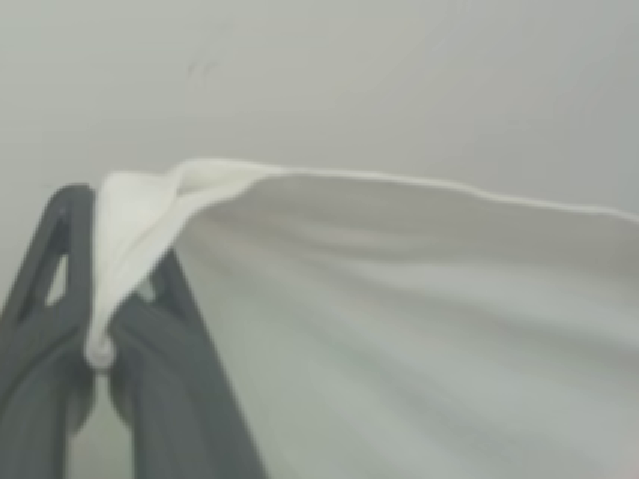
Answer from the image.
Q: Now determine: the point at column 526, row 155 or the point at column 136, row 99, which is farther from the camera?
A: The point at column 526, row 155.
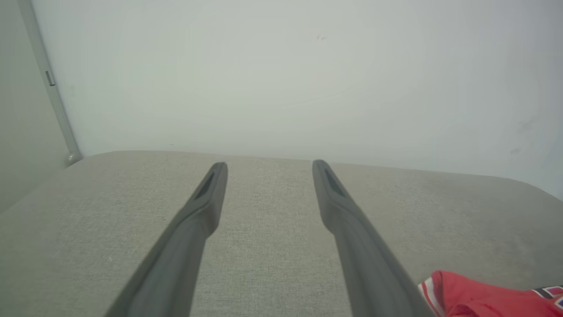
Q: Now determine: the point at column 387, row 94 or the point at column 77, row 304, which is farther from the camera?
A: The point at column 387, row 94.
